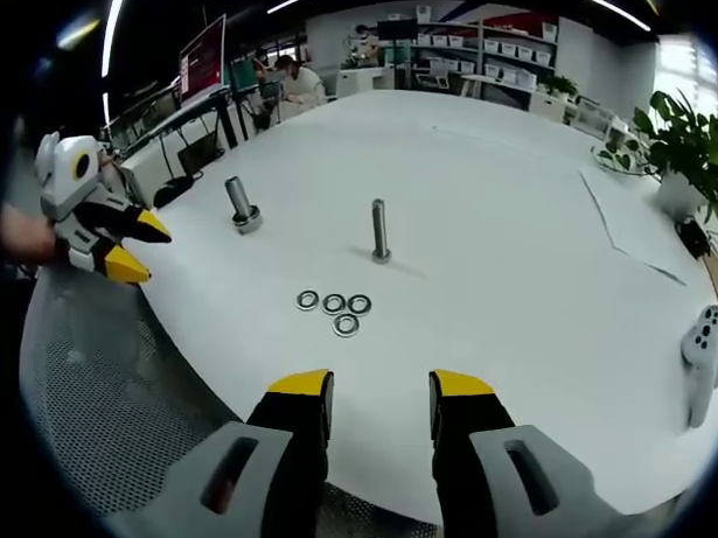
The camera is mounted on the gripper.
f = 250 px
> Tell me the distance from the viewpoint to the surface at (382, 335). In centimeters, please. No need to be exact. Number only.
17
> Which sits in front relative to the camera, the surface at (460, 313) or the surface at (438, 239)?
surface at (460, 313)
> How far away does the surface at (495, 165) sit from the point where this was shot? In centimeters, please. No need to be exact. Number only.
33
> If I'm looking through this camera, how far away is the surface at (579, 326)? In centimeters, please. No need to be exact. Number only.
15
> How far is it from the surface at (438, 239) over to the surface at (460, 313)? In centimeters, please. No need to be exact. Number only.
8
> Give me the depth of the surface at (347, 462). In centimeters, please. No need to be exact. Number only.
12
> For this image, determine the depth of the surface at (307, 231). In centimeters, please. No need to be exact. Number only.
26
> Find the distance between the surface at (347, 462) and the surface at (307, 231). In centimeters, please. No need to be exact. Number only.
22
